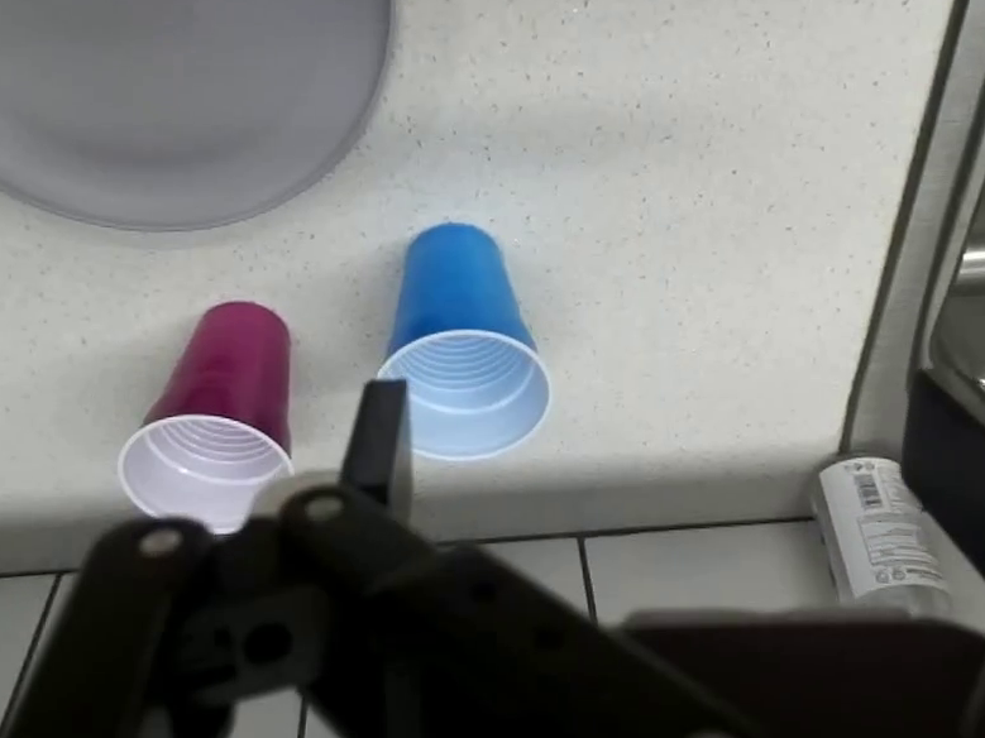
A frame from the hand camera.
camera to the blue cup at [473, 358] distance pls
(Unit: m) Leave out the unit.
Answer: 0.511
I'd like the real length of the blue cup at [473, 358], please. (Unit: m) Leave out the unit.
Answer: 0.126
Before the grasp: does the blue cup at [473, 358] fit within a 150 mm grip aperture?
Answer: Yes.
